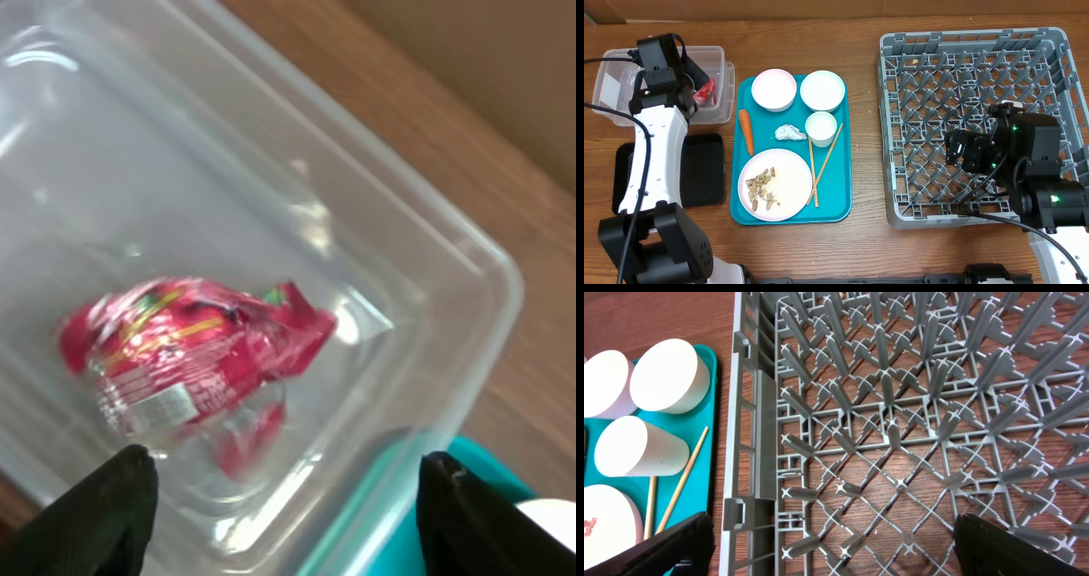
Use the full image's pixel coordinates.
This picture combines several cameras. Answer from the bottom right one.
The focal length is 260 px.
<question>Which way is the grey dish rack near (900,410) from the fingertips, left or right, and how far?
1. 79 millimeters to the left 2. 79 millimeters to the right</question>
<answer>2</answer>
<question>Suppose you drive the end effector forward by 400 millimeters. Would you still come up short of the grey dish rack near (900,410)?
1. Yes 2. No</question>
<answer>2</answer>
